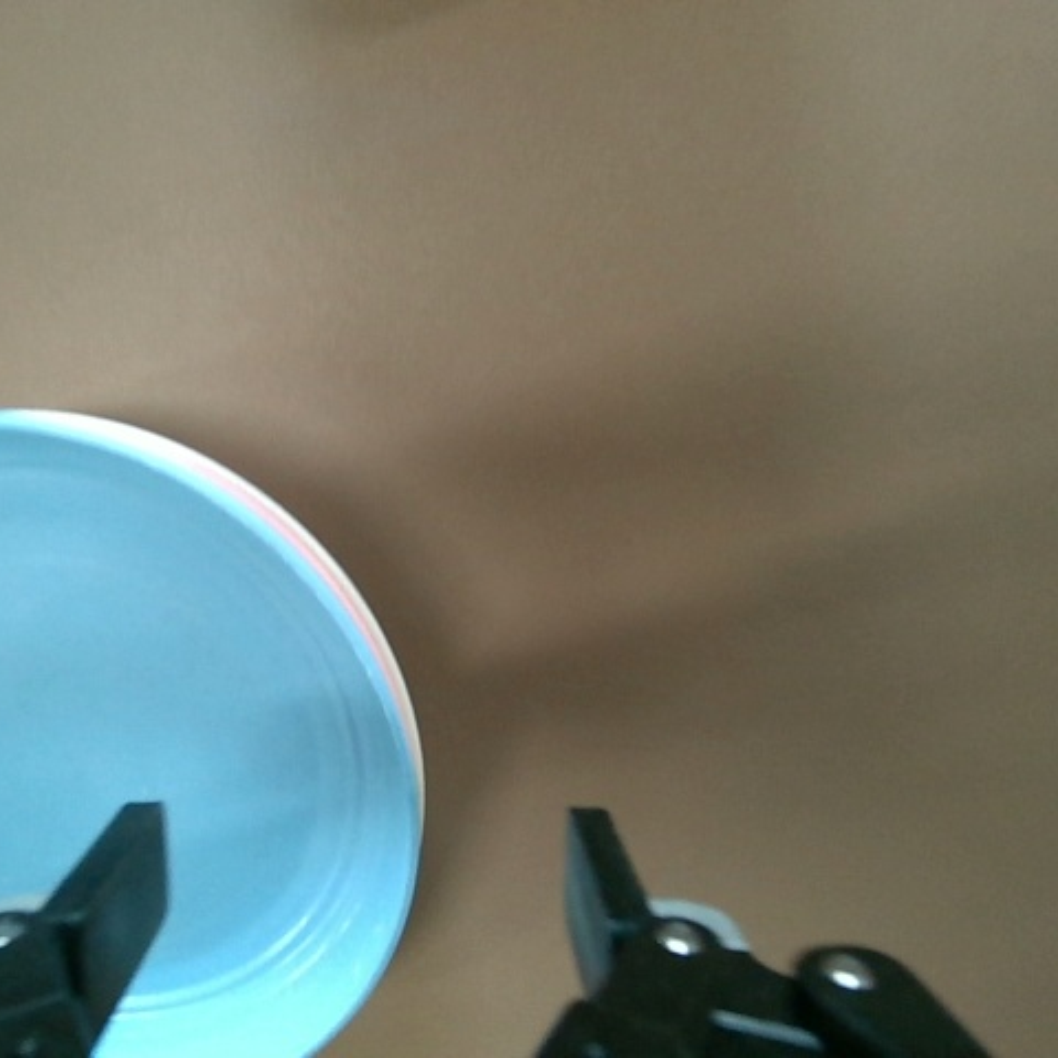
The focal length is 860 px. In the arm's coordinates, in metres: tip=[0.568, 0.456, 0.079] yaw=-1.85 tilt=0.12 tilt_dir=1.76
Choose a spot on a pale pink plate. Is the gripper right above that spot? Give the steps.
Pale pink plate: at (395, 686)
Where the gripper would land: (405, 732)
Offset right in the picture ≈ -0.002 m
Offset up in the picture ≈ 0.011 m
Picture right, in the arm's axes = (cos(yaw), sin(yaw)) = (cos(-1.85), sin(-1.85)) = (-0.276, -0.961)
Picture up, in the arm's axes = (-sin(yaw), cos(yaw)) = (0.961, -0.276)
Move = offset right × picture right + offset up × picture up = -0.002 × (-0.276, -0.961) + 0.011 × (0.961, -0.276) = (0.011, -0.001) m
Goal = tip + move = (0.568, 0.456) + (0.011, -0.001) = (0.579, 0.455) m
Length of the move = √(0.011² + (-0.001)²) = 0.011 m
Lined up (within 0.02 m)? 0.011 < 0.02, so yes
